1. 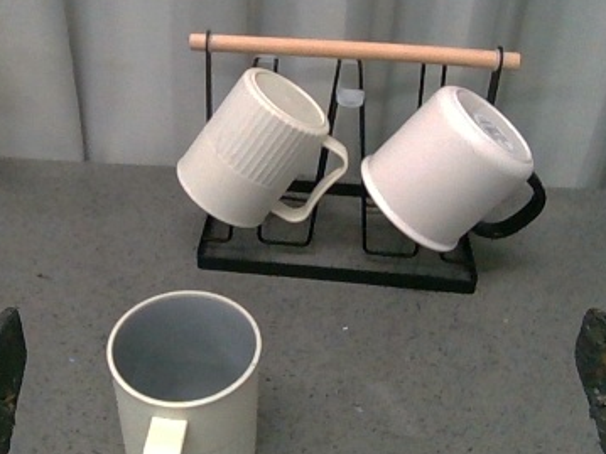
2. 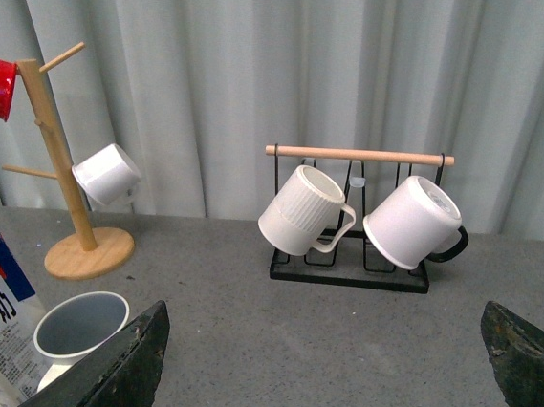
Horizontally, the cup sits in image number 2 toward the left.
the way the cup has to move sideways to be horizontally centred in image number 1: right.
